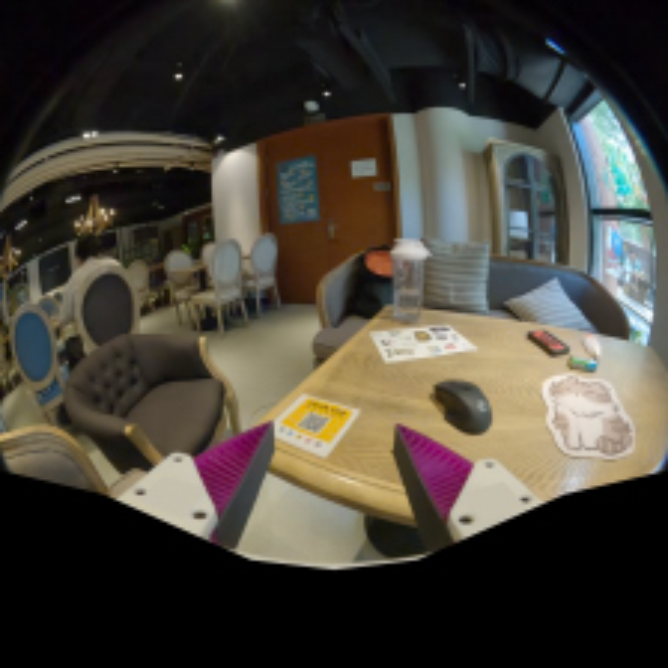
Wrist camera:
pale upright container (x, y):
[410, 290]
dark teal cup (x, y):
Dark teal cup not visible
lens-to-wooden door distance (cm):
299
